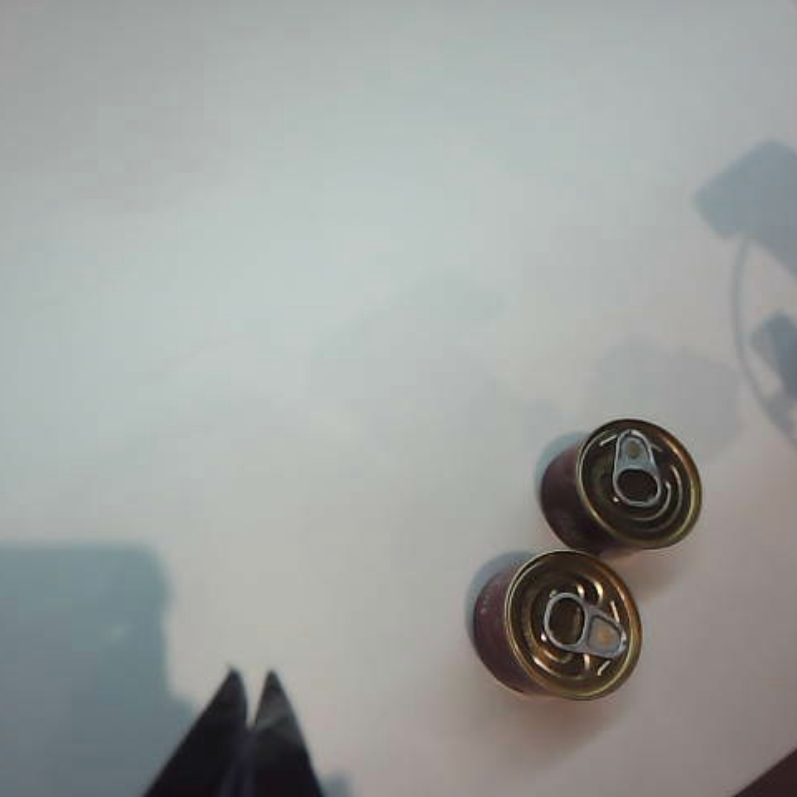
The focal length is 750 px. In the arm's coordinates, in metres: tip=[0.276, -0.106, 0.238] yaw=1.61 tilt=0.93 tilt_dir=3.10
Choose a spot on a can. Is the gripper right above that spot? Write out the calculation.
Can: pixel (555, 618)
Spot straight below the gripper: (237, 726)
Error right in the image ≈ 0.116 m
Error up in the image ≈ 0.038 m
Image right, in the arm's axes = (cos(yaw), sin(yaw)) = (cos(1.61), sin(1.61)) = (-0.039, 0.999)
Image up, in the arm's axes = (-sin(yaw), cos(yaw)) = (-0.999, -0.039)
Move = error right · image right + error up · image up = 0.116 · (-0.039, 0.999) + 0.038 · (-0.999, -0.039) = (-0.042, 0.114) m
Target = tip + move = (0.276, -0.106) + (-0.042, 0.114) = (0.234, 0.008) m
Length of the move = √((-0.042)² + 0.114²) = 0.121 m
Lined up (within 0.02 m)? 0.121 ≥ 0.02, so no
